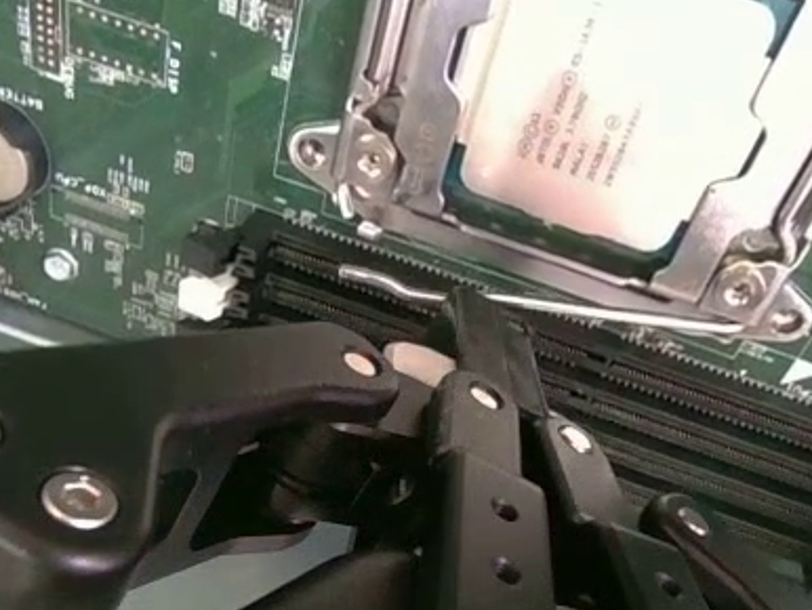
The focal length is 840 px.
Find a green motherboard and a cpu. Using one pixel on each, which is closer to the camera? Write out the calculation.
Green motherboard: at (127, 74), depth ≈ 15.9 cm
Cpu: at (646, 95), depth ≈ 13.2 cm
Compare the depths: 13.2 < 15.9
Closer to the camera: cpu
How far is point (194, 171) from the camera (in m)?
0.168
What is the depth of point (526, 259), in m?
0.160
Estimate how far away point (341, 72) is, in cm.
14.9
